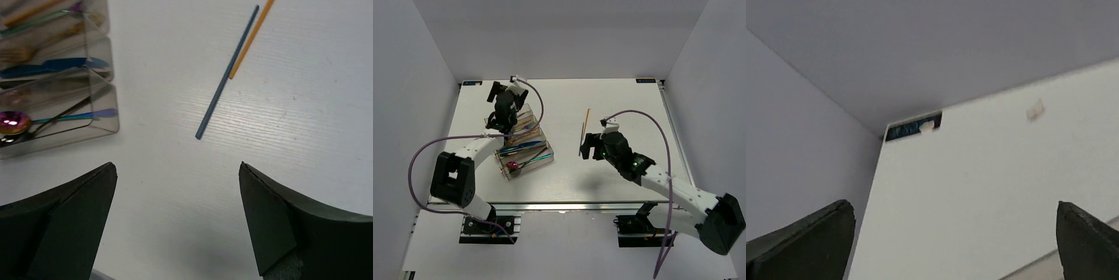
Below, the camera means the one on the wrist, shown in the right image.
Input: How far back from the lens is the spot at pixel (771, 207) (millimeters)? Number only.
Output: 478
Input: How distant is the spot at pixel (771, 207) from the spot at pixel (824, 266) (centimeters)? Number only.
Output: 39.8
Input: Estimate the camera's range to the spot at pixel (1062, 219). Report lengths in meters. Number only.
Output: 0.130
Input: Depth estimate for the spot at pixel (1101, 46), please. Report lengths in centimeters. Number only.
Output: 43.4
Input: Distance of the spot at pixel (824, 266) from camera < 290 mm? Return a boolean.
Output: true
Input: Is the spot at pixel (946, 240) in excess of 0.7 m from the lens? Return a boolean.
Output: false
